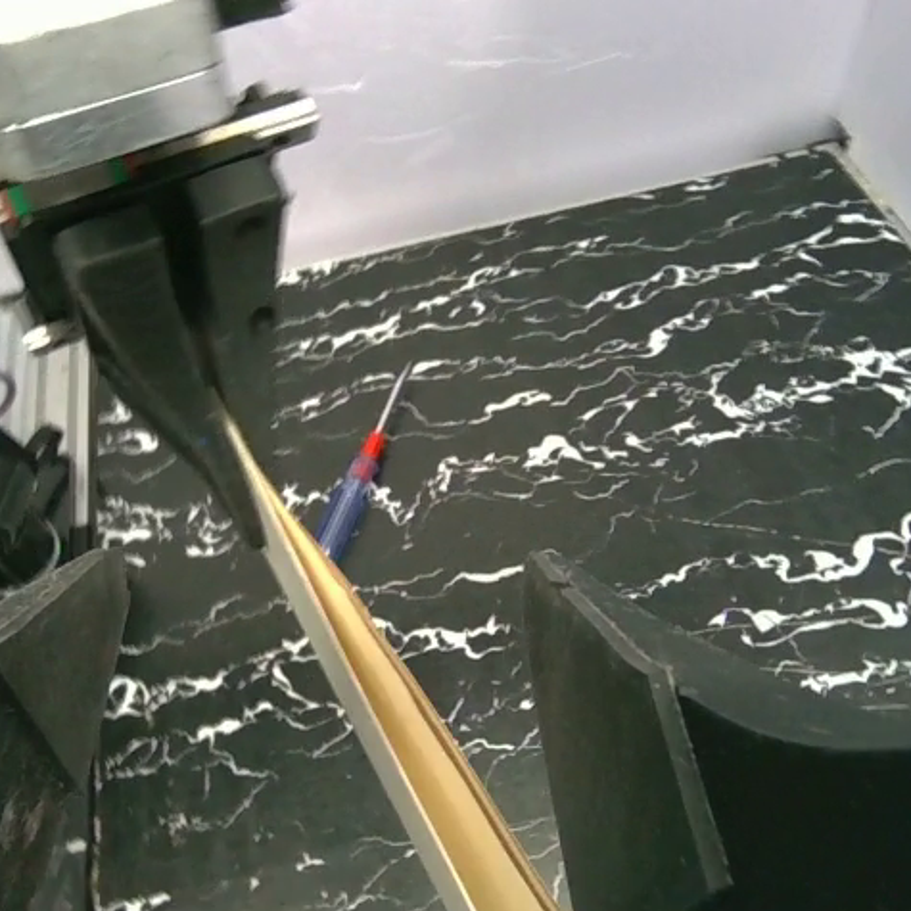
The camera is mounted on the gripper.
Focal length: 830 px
Is the letter at 373,693 less than 5 centimeters away from the gripper tips or not?
no
